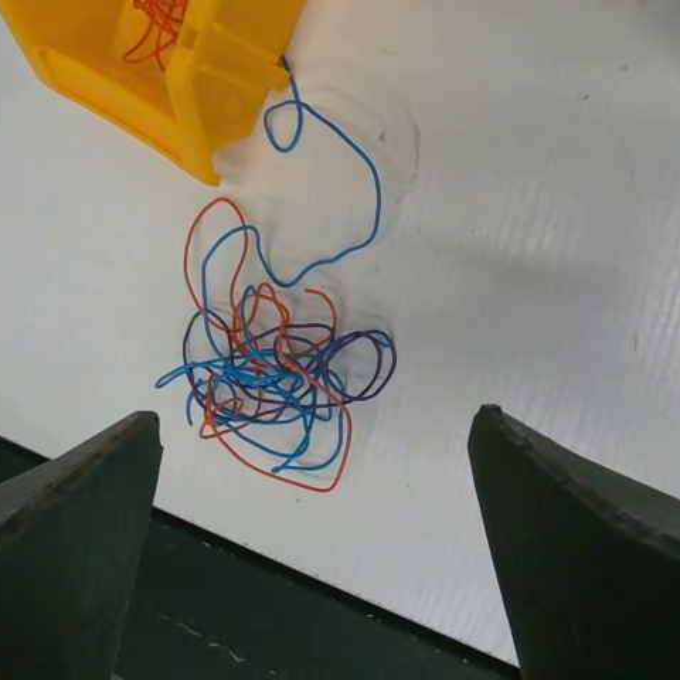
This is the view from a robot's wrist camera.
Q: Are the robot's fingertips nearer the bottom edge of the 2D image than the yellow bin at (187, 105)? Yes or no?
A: Yes.
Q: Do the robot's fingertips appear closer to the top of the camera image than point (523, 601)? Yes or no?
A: Yes.
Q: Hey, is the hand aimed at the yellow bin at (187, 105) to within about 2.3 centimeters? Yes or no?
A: No.
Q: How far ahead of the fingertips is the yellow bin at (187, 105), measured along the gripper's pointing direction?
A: Around 14.5 centimeters forward.
